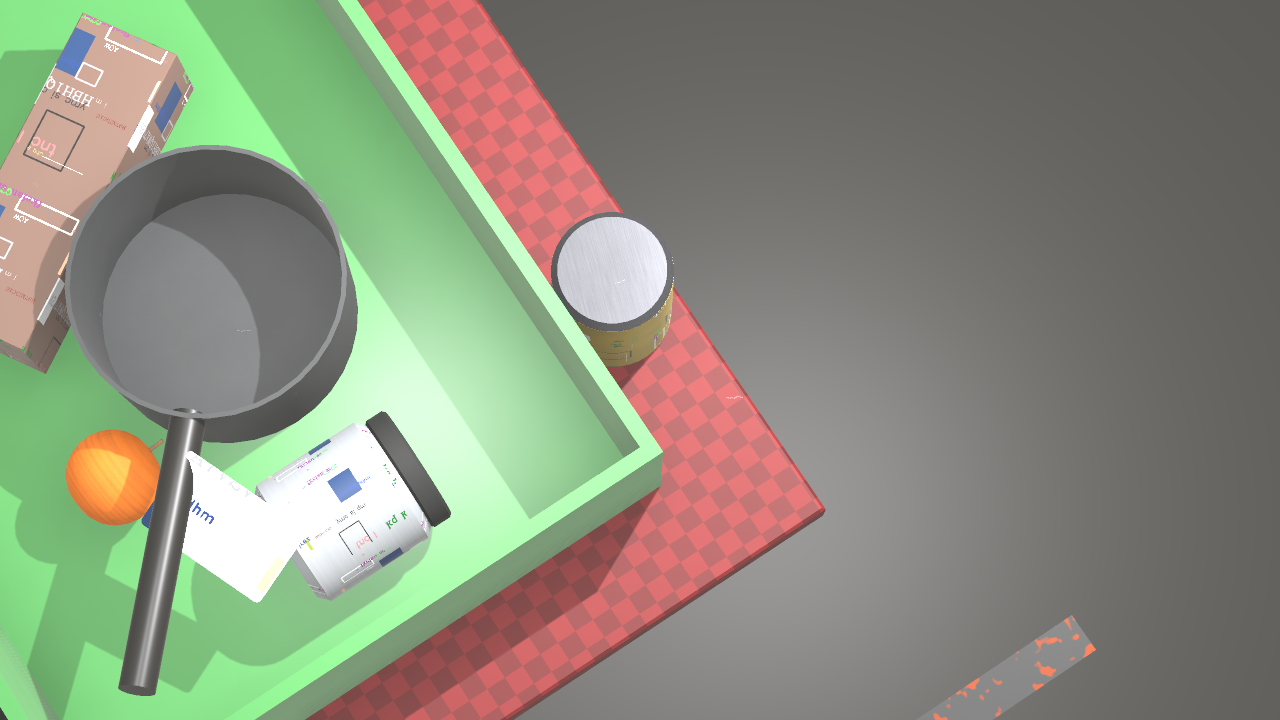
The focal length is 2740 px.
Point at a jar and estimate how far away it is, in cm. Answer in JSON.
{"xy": [355, 504], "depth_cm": 163.2}
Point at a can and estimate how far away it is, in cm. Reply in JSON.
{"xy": [616, 285], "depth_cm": 163.7}
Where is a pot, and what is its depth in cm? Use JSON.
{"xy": [206, 327], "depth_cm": 173.6}
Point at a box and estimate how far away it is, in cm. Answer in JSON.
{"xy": [70, 164], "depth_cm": 169.0}
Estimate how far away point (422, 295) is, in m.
1.745
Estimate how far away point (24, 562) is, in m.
1.708
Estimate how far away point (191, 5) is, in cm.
178.5
